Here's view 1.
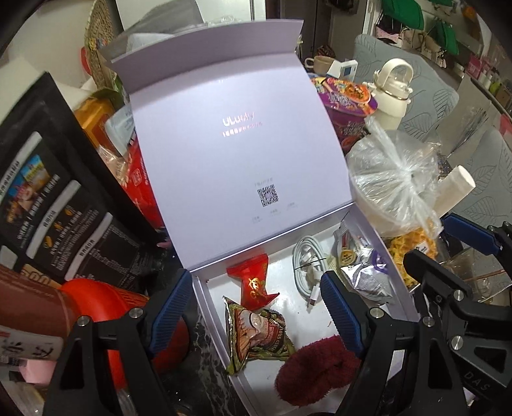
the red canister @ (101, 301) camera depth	4.0 in.
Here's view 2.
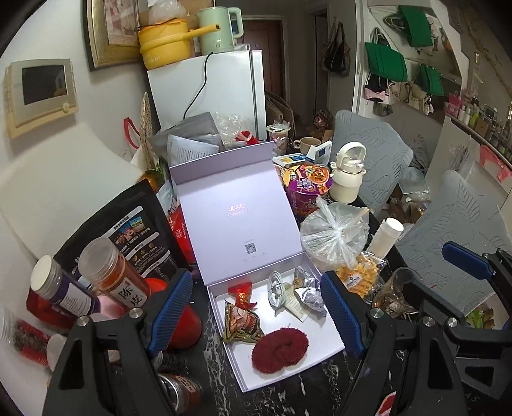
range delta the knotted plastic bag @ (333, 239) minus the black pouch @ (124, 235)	4.5 in.
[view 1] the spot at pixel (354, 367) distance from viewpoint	5.7 in.
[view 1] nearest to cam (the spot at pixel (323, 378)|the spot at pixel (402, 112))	The spot at pixel (323, 378).
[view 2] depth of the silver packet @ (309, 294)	14.2 in.
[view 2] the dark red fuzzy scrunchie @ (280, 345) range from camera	11.1 in.
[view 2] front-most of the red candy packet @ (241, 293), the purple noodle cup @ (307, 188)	The red candy packet.
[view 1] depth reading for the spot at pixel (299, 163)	8.6 in.
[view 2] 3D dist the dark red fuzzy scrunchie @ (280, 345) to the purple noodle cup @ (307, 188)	14.7 in.
